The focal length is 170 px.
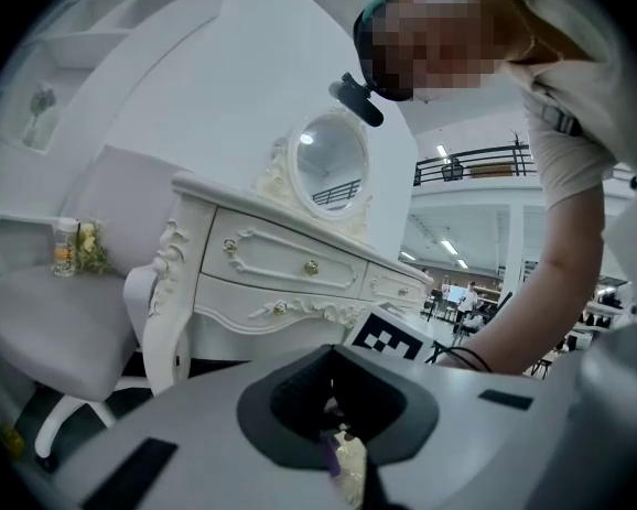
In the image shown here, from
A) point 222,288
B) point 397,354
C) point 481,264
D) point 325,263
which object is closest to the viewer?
point 397,354

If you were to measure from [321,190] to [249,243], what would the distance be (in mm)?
664

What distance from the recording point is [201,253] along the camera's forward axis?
261 mm

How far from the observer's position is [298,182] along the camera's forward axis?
0.72m

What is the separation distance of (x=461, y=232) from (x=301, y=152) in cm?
461.9

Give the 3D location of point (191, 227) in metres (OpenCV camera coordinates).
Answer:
(-0.215, -0.048, 0.244)

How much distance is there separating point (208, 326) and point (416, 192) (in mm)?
3750

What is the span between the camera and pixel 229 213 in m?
0.27

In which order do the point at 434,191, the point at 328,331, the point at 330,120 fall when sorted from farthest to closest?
1. the point at 434,191
2. the point at 328,331
3. the point at 330,120

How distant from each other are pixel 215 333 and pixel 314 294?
57.8cm

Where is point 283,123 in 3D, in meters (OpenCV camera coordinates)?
(-0.169, -0.623, 0.674)

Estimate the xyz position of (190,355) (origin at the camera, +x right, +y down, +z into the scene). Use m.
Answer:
(-0.548, 0.415, 0.538)

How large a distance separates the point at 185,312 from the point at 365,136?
117.8 cm

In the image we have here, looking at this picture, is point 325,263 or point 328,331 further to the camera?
point 328,331

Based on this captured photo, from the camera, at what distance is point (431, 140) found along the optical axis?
11.315ft

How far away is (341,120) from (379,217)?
0.64 m

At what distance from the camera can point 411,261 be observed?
5240mm

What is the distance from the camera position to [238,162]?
61.1 cm

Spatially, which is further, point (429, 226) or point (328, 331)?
point (429, 226)

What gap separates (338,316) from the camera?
1.416 ft

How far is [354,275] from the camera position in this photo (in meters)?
0.45

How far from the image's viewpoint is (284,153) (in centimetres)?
68.0

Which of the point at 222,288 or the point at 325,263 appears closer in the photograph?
the point at 222,288
